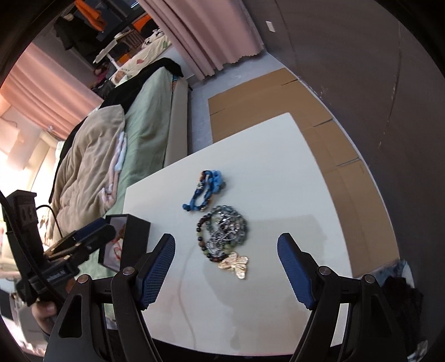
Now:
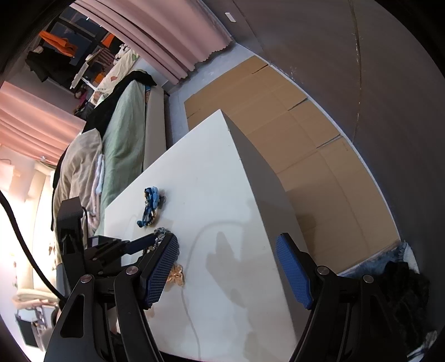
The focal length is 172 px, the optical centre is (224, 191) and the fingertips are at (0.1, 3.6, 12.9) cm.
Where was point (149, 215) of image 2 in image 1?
[205, 199]
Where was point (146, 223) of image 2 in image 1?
[197, 207]
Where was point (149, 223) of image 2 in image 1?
[203, 207]
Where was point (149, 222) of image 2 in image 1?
[203, 206]
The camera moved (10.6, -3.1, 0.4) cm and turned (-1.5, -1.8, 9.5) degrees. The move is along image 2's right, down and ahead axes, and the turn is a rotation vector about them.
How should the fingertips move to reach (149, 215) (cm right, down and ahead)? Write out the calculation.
In image 1: (205, 199)
Lens distortion: too large to triangulate
Depth ≈ 26.5 cm
Right of the camera ≈ -12.5 cm
Down from the camera ≈ 4.0 cm
From the fingertips = (right, down, depth) − fingertips = (-12.5, 4.0, 26.5) − (0.1, 3.6, 12.9) = (-12.6, 0.4, 13.6) cm
Between the fingers? no
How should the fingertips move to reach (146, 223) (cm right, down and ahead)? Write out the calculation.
In image 1: (197, 207)
Lens distortion: too large to triangulate
Depth ≈ 27.3 cm
Right of the camera ≈ -13.6 cm
Down from the camera ≈ 5.5 cm
From the fingertips = (right, down, depth) − fingertips = (-13.6, 5.5, 27.3) − (0.1, 3.6, 12.9) = (-13.7, 1.9, 14.4) cm
Between the fingers? no
